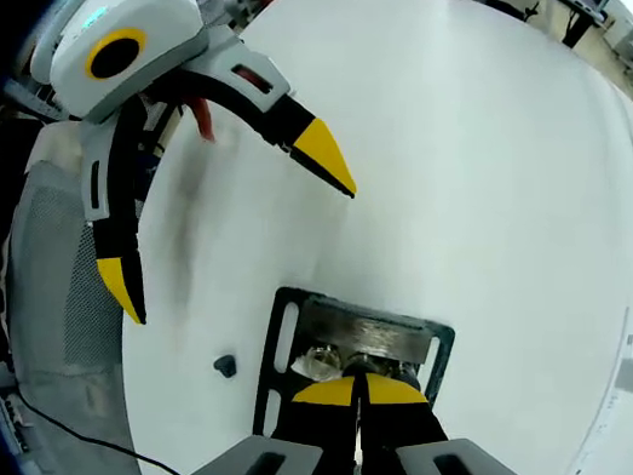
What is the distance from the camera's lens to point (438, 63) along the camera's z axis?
8.20 inches

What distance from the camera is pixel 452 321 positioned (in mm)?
165

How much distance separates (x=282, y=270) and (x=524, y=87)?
333mm

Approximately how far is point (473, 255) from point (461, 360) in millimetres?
84

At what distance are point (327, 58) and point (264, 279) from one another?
0.761 ft

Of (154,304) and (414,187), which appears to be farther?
(154,304)

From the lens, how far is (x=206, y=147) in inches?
9.07

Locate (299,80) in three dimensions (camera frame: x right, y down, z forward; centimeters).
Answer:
(-2.3, -16.0, 22.8)

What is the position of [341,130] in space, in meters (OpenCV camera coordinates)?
(0.019, -0.093, 0.208)

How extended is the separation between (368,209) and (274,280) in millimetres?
90

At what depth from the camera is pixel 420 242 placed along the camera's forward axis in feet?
0.590

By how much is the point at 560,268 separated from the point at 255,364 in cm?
28.2

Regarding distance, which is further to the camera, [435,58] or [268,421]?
[435,58]

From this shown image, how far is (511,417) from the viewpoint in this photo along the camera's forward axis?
0.136m

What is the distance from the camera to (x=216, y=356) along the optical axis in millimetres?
191

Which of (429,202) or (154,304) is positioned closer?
(429,202)

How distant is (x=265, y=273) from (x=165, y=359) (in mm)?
142

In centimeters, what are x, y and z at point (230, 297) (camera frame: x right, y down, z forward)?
(-7.1, 4.7, 19.7)

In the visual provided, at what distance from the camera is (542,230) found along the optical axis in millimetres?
162

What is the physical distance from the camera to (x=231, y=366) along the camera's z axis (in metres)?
0.181

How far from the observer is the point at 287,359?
18.0 centimetres
